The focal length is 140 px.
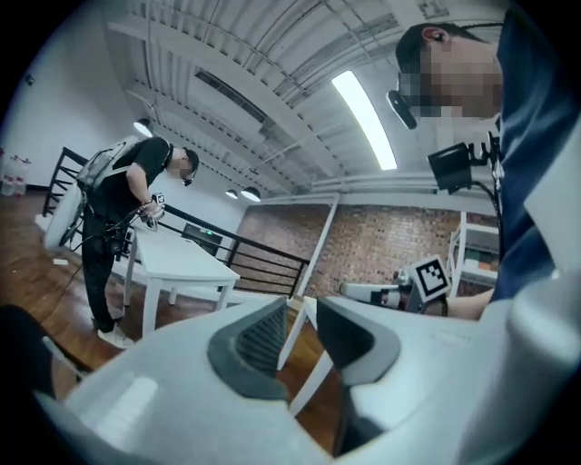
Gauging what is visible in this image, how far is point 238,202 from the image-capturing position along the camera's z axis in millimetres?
6316

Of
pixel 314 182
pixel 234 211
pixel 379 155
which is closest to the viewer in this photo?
pixel 379 155

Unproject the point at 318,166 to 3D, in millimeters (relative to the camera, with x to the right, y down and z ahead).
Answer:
(490, -1422, 2902)

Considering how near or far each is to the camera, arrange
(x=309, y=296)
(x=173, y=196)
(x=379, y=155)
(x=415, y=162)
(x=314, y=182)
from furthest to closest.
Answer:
(x=173, y=196), (x=314, y=182), (x=309, y=296), (x=415, y=162), (x=379, y=155)

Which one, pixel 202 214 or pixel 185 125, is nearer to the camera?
pixel 185 125

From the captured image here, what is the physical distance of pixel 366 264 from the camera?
2.03 meters

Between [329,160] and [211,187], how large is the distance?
17.730ft

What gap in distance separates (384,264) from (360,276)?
0.41 metres

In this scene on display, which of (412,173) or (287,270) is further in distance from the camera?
(287,270)

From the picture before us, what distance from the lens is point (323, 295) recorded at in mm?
2322

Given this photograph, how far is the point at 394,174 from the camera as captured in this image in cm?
166.3

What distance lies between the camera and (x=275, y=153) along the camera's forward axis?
2672mm

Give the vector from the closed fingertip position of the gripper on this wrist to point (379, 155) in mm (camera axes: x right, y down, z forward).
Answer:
(945, -899, 1199)

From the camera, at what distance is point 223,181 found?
568.1 cm

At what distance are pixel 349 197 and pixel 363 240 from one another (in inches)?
40.51

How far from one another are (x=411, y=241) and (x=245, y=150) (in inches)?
159.93

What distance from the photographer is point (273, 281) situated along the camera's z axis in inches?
134.68

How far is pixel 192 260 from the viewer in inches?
31.38

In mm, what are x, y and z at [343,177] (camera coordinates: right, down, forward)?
(869, -962, 2360)

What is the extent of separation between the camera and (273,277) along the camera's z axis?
11.414 feet

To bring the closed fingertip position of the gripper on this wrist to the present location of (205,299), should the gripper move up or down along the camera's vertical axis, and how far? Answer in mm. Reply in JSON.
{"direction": "down", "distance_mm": 950}

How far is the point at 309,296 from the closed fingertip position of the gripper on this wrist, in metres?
2.73

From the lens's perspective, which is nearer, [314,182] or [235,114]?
[235,114]

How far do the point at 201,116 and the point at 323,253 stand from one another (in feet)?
14.13

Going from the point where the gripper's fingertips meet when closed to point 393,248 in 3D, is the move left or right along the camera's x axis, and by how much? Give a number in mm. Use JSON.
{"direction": "right", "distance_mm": 1466}

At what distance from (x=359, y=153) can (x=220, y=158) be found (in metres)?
4.63

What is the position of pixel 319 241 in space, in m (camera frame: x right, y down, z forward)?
(0.468, 0.239, 2.789)
